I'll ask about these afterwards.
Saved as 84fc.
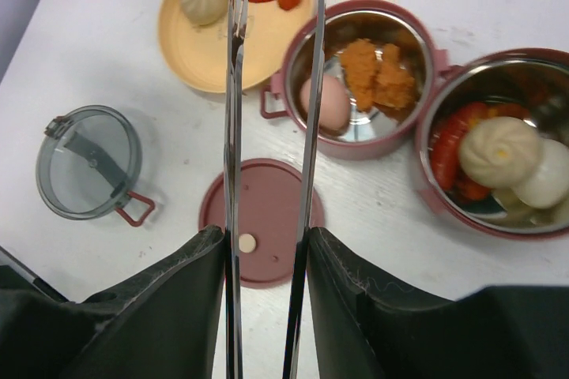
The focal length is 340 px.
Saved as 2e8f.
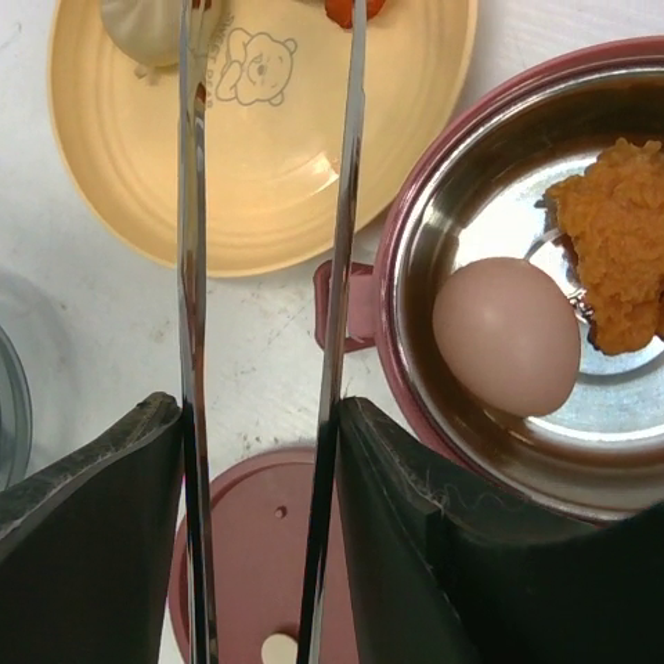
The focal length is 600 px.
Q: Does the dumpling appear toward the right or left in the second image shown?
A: left
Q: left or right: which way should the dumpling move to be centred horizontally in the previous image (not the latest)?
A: left
